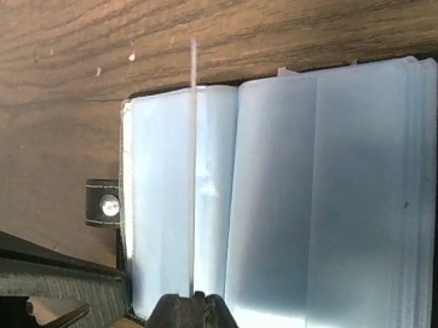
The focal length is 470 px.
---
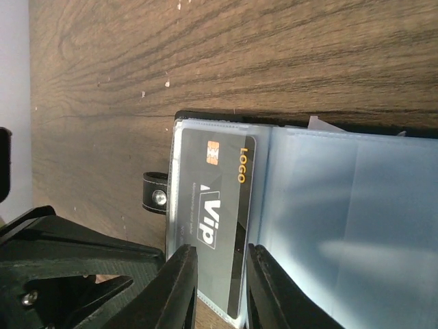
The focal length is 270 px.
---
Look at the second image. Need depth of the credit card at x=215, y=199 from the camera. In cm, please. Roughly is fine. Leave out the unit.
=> 13
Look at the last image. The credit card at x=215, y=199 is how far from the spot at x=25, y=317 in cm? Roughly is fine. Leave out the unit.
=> 11
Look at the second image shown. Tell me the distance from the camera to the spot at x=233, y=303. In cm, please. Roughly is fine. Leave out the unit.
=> 12
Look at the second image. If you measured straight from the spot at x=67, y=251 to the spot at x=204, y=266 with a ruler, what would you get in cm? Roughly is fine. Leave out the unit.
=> 7
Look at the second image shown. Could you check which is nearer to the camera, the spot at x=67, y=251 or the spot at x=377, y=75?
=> spot at x=377, y=75
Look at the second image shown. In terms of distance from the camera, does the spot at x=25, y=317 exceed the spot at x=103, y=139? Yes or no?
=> no
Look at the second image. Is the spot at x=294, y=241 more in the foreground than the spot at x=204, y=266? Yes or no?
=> yes
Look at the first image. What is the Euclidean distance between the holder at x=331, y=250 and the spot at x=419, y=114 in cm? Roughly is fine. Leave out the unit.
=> 4
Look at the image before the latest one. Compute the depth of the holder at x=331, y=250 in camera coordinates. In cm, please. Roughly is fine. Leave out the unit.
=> 13
